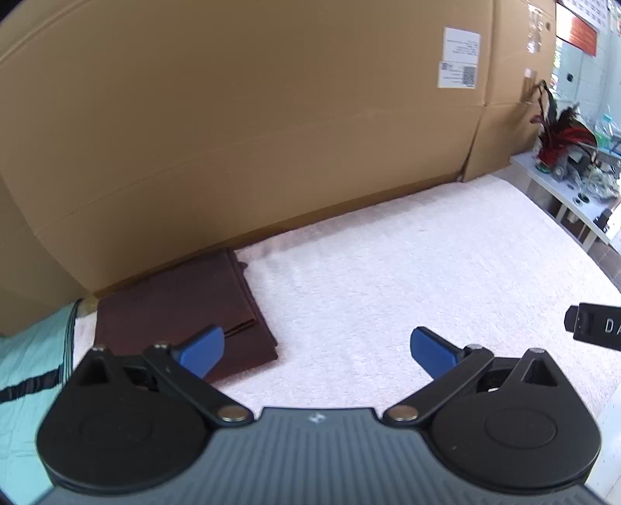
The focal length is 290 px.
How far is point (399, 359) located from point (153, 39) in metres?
0.39

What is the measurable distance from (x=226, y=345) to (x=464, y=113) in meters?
0.44

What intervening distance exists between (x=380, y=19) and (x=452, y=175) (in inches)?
11.71

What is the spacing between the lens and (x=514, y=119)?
0.40m

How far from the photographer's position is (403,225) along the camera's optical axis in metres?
0.39

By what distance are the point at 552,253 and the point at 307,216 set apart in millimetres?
372

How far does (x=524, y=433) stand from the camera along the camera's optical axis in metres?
0.04

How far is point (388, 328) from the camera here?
12.19 inches

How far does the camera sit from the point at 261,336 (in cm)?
28.5

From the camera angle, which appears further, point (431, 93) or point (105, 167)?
point (431, 93)

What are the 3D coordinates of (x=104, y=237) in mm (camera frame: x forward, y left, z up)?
(290, 271, 31)

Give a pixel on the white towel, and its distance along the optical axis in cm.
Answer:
(388,280), 34.9 cm

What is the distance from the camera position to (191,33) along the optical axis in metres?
0.18

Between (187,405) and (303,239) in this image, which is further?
(303,239)

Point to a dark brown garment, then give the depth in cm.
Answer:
[170, 306], 30.2 cm

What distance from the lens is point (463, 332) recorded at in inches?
11.37

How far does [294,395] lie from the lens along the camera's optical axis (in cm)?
26.9

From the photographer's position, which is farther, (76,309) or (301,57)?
(76,309)

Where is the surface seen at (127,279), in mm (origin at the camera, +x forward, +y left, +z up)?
(354, 280, -25)
